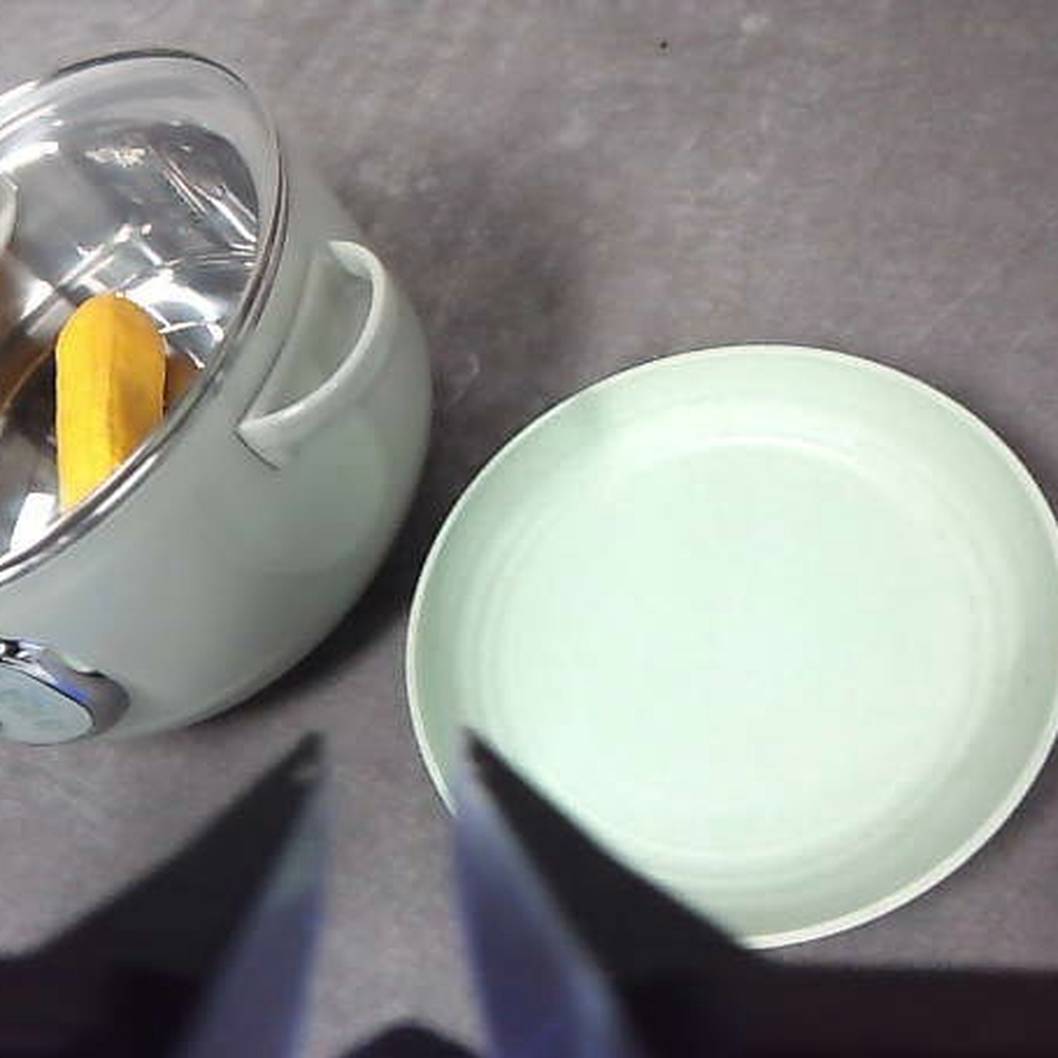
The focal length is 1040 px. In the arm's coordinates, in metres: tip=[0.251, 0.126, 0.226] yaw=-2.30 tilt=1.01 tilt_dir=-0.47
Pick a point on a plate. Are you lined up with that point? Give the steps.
Plate: at (749, 603)
Spot straight below the gripper: (675, 1036)
Error right in the image ≈ 0.045 m
Error up in the image ≈ 0.125 m
Image right, in the arm's axes = (cos(yaw), sin(yaw)) = (cos(-2.30), sin(-2.30)) = (-0.666, -0.746)
Image up, in the arm's axes = (-sin(yaw), cos(yaw)) = (0.746, -0.666)
Move = error right × image right + error up × image up = 0.045 × (-0.666, -0.746) + 0.125 × (0.746, -0.666) = (0.063, -0.117) m
New position = tip + move = (0.251, 0.126) + (0.063, -0.117) = (0.314, 0.009) m
Length of the move = √(0.063² + (-0.117)²) = 0.133 m
Lined up (within 0.02 m)? 0.133 ≥ 0.02, so no
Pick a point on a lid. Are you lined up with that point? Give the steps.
Lid: at (119, 175)
Spot straight below the gripper: (675, 1036)
Error right in the image ≈ -0.159 m
Error up in the image ≈ 0.316 m
Image right, in the arm's axes = (cos(yaw), sin(yaw)) = (cos(-2.30), sin(-2.30)) = (-0.666, -0.746)
Image up, in the arm's axes = (-sin(yaw), cos(yaw)) = (0.746, -0.666)
Move = error right × image right + error up × image up = -0.159 × (-0.666, -0.746) + 0.316 × (0.746, -0.666) = (0.342, -0.092) m
New position = tip + move = (0.251, 0.126) + (0.342, -0.092) = (0.593, 0.034) m
Length of the move = √(0.342² + (-0.092)²) = 0.354 m
Lined up (within 0.02 m)? 0.354 ≥ 0.02, so no
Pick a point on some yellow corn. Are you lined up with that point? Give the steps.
Yellow corn: at (108, 349)
Spot straight below the gripper: (675, 1036)
Error right in the image ≈ -0.173 m
Error up in the image ≈ 0.249 m
Image right, in the arm's axes = (cos(yaw), sin(yaw)) = (cos(-2.30), sin(-2.30)) = (-0.666, -0.746)
Image up, in the arm's axes = (-sin(yaw), cos(yaw)) = (0.746, -0.666)
Move = error right × image right + error up × image up = -0.173 × (-0.666, -0.746) + 0.249 × (0.746, -0.666) = (0.301, -0.037) m
New position = tip + move = (0.251, 0.126) + (0.301, -0.037) = (0.552, 0.089) m
Length of the move = √(0.301² + (-0.037)²) = 0.303 m
Lined up (within 0.02 m)? 0.303 ≥ 0.02, so no
